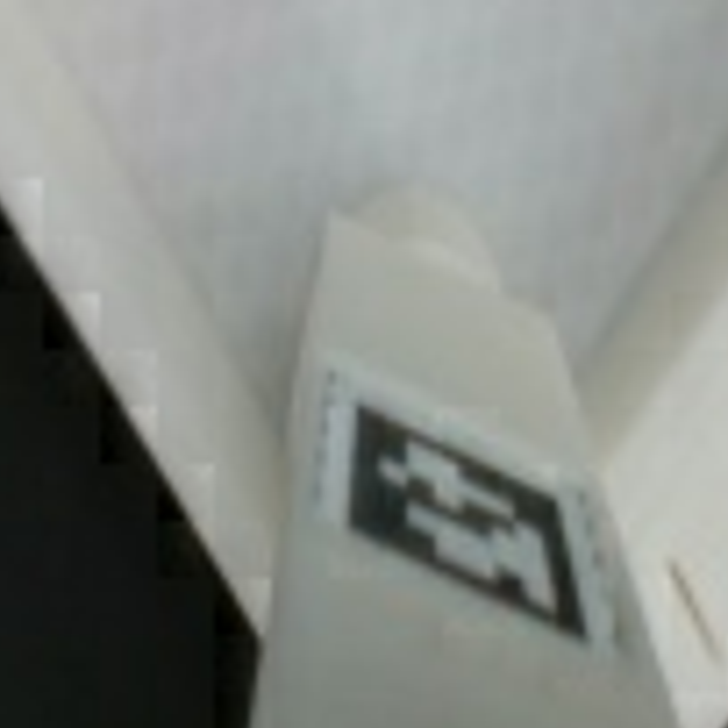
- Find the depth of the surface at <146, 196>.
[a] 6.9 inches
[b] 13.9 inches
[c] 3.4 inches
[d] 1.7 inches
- [a] 6.9 inches
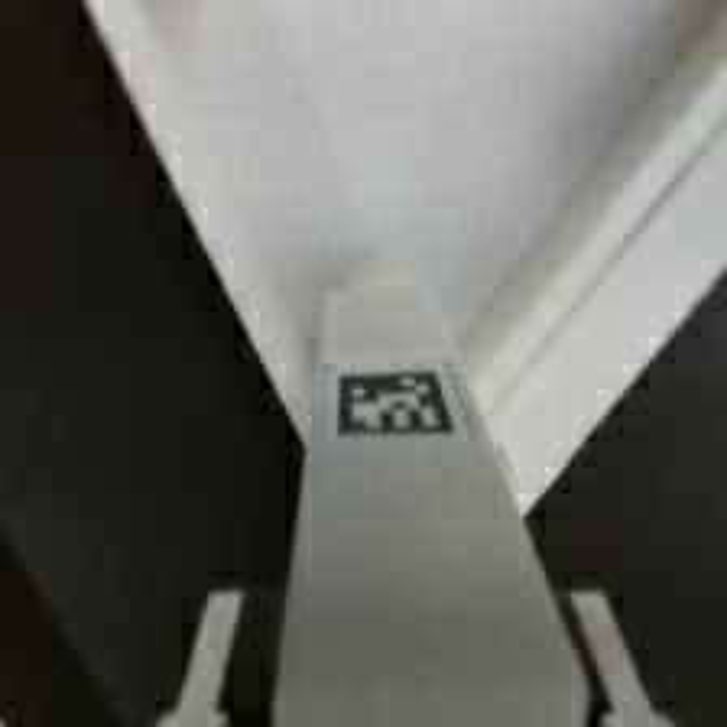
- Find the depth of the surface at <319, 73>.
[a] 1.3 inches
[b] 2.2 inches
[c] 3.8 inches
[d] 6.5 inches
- [d] 6.5 inches
